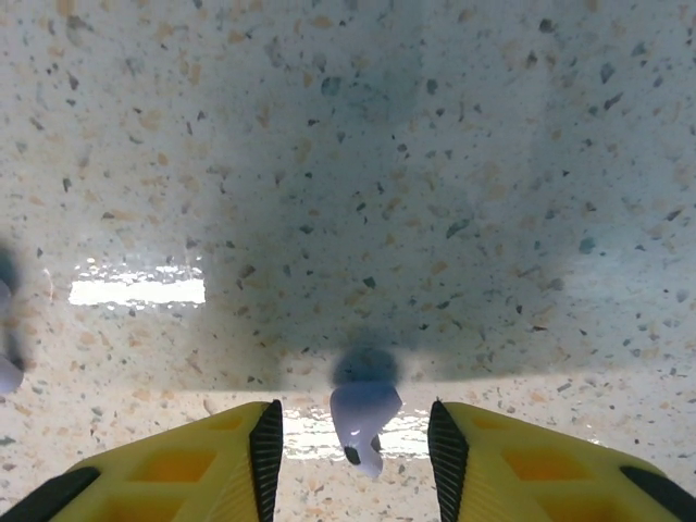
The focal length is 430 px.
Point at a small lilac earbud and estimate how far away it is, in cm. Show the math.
Pixel: (364, 419)
Edges: (348, 459), (372, 382)
Apparent span = sqrt((372 - 348)^2 + (459 - 382)^2) = 81 px
Actual span ≈ 1.8 cm
Distance = focal length * actual span / apparent span = 430 * 1.8 / 81 = 9.6 cm
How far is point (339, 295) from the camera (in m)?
0.09
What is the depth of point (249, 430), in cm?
7.5
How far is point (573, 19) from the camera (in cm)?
7.1
